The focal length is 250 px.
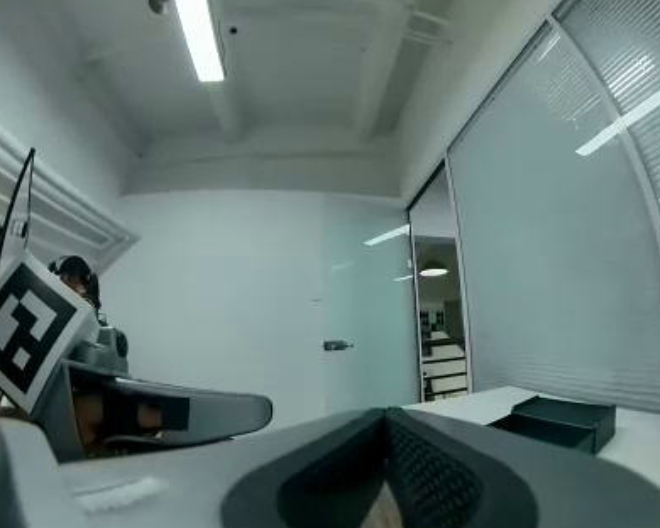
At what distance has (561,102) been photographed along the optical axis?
2.322 feet

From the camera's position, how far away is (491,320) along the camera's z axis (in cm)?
120.7

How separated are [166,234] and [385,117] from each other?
2.78m

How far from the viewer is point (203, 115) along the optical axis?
2911mm

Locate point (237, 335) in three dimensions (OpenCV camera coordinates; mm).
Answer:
(-830, 622, 2232)

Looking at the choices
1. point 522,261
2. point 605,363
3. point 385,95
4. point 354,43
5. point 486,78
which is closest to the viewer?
point 605,363

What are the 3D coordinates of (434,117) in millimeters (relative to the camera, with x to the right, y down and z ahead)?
(848, -1297, 1947)

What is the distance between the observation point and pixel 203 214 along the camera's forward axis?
2.50 metres

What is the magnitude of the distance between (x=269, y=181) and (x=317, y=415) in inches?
96.71

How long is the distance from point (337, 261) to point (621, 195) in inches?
82.93

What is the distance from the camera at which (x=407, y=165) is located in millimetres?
2639

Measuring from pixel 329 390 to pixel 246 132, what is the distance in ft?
10.06

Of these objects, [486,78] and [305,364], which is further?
[305,364]

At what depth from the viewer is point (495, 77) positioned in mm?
1099

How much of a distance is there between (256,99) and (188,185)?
1239 mm

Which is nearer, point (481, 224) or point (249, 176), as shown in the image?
point (481, 224)

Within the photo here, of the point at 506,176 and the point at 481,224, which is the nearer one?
the point at 506,176

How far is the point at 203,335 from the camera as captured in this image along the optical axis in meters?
2.23

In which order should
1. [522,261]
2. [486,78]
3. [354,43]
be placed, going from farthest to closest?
[354,43] → [486,78] → [522,261]

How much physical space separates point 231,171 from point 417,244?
2373 mm

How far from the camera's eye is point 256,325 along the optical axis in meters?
2.26

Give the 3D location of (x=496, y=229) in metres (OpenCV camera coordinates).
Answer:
(0.890, -0.203, 1.192)

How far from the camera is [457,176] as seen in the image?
5.274ft
